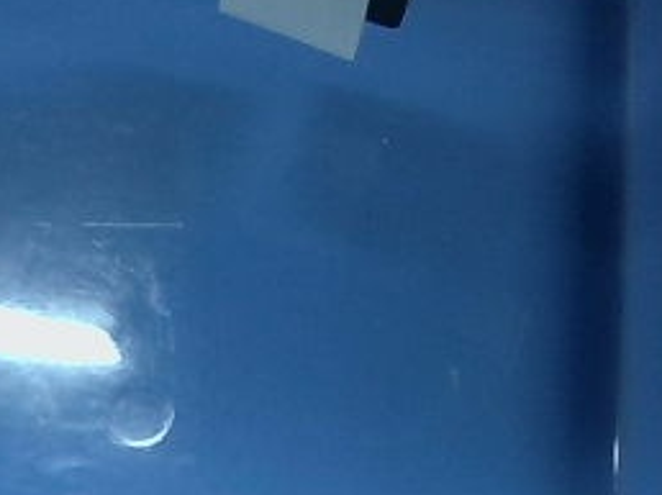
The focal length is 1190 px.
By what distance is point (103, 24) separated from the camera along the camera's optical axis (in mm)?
322

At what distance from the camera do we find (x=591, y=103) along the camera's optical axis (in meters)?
0.313

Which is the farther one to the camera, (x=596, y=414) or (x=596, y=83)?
(x=596, y=83)

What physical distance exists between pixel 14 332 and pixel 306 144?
86 millimetres

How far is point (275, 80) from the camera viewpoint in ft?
1.030

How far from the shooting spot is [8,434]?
10.43 inches

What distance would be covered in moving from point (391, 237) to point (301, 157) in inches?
1.24

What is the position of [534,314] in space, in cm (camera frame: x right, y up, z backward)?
(4.8, -1.6, -28.3)

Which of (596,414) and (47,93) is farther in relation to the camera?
(47,93)

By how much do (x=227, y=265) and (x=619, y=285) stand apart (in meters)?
0.094

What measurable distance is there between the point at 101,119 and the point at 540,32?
0.117m

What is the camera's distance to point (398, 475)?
10.33 inches

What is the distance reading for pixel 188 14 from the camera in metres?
0.324

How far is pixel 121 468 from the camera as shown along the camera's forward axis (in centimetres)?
26.2

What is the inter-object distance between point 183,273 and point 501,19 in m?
0.112

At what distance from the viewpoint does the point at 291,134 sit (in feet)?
1.004

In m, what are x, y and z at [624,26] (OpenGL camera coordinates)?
(0.077, 0.058, -0.325)

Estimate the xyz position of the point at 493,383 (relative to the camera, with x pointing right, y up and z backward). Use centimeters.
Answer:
(3.8, -3.1, -27.4)

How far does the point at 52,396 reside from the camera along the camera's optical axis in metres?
0.270

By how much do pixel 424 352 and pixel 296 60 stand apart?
0.089 metres
